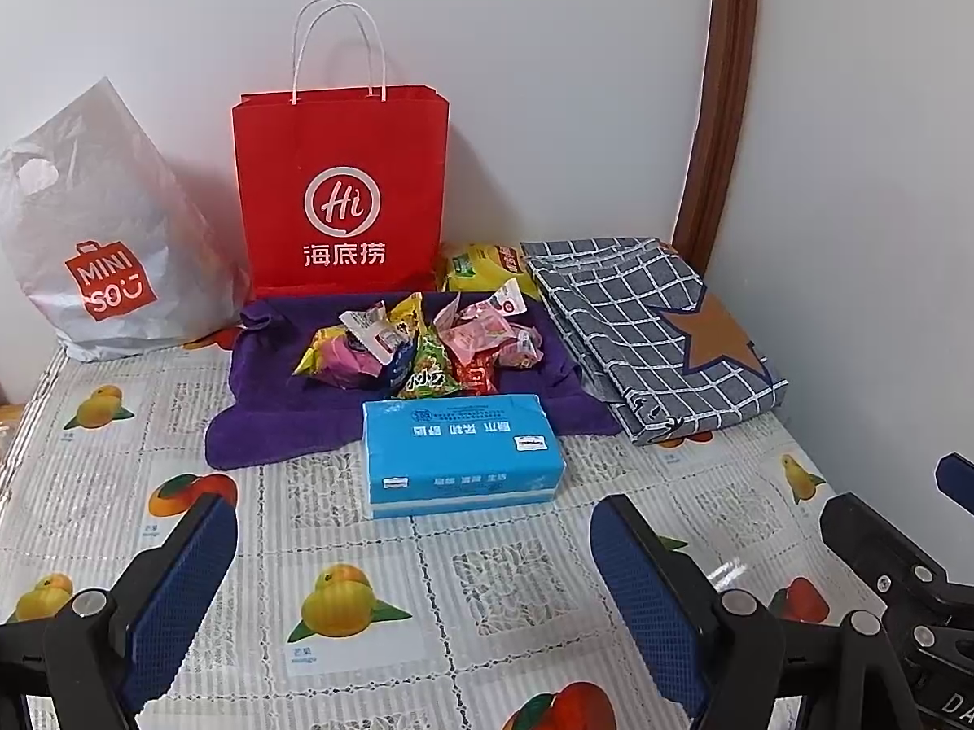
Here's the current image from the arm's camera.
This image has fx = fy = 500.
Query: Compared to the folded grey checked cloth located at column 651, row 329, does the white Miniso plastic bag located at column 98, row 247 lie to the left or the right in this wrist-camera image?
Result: left
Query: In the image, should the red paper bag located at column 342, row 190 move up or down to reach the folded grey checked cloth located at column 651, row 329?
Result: down
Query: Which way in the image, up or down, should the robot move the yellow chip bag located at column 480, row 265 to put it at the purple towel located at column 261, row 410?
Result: down
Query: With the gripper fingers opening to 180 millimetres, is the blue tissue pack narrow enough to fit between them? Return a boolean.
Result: true
